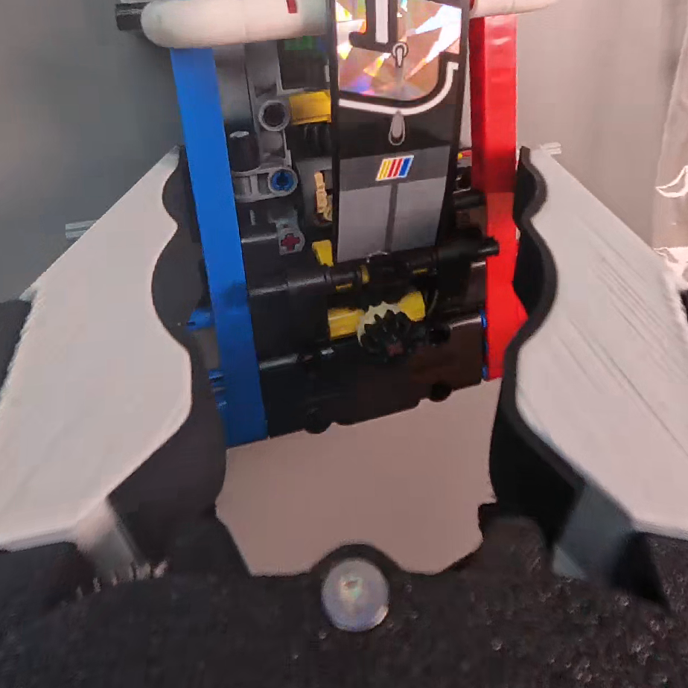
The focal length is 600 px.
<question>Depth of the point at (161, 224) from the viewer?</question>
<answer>~10.3 centimetres</answer>
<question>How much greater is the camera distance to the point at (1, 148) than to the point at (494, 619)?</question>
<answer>~8.6 centimetres</answer>
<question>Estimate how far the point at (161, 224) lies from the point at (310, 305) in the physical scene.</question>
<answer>~3.9 centimetres</answer>
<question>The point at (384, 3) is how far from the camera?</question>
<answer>~8.9 centimetres</answer>
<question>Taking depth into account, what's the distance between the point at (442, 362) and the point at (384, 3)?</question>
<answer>~8.6 centimetres</answer>
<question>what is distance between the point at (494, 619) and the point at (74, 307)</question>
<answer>~6.8 centimetres</answer>
